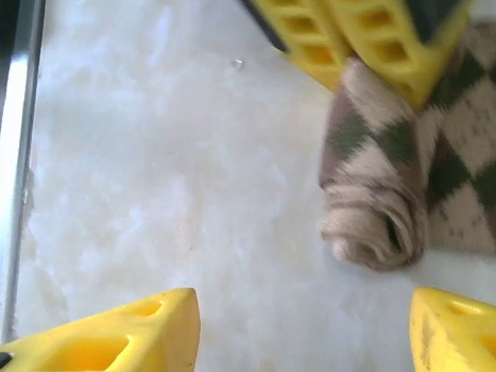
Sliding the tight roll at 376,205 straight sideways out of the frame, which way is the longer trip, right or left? Left.
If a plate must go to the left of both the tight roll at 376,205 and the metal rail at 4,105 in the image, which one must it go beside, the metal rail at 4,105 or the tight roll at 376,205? The metal rail.
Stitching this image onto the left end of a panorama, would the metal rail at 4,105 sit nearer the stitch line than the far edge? No.
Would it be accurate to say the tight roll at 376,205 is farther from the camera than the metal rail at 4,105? No.
